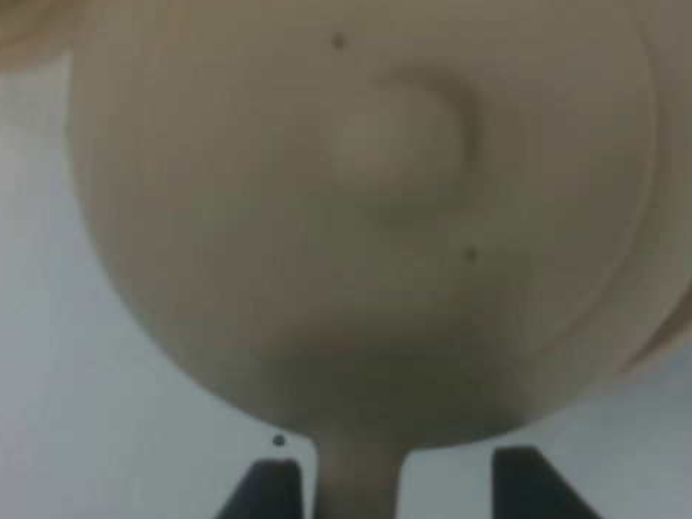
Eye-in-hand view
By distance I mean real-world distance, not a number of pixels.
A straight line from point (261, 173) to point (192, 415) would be 81mm long.
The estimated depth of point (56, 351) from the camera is 177mm.
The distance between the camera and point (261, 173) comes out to 107mm.
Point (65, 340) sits 176mm from the camera.
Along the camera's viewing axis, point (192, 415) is 175mm out.
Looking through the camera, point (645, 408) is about 160mm away.
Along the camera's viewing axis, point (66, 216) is 171mm out.
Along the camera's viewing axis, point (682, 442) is 161mm out.
